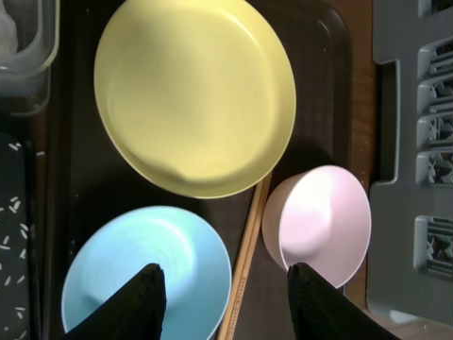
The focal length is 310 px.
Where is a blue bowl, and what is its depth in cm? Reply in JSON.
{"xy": [159, 235], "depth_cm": 26.0}
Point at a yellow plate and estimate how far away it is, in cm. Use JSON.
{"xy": [195, 84], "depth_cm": 27.6}
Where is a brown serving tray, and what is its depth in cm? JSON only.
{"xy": [96, 188], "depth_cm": 24.0}
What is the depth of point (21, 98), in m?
0.21
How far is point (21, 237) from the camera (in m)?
0.22
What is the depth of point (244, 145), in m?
0.30
